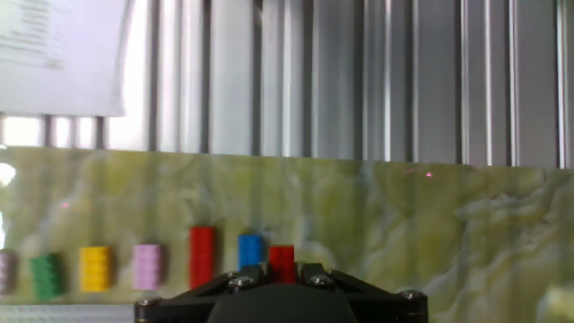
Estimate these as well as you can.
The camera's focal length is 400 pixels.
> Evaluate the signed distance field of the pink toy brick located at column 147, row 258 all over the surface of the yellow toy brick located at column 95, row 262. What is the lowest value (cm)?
2
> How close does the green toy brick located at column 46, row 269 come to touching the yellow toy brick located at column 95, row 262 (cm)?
2
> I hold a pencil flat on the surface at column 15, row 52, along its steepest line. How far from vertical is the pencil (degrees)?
89
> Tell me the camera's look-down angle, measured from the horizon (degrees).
87
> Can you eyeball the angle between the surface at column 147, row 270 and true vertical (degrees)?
86
